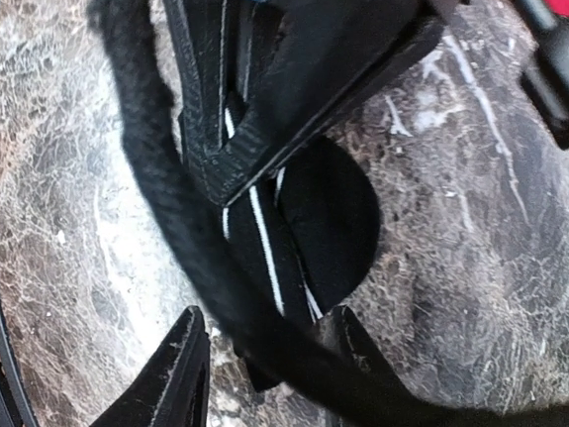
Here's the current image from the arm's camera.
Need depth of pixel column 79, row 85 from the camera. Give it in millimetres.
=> Close to 113 millimetres.
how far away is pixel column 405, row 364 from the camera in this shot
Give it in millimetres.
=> About 126 millimetres from the camera.
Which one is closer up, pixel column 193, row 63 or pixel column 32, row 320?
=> Pixel column 193, row 63 is closer to the camera.
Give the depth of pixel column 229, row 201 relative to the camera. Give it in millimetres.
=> Roughly 98 millimetres from the viewpoint.
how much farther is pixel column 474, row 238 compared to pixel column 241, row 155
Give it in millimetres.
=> Approximately 44 millimetres.
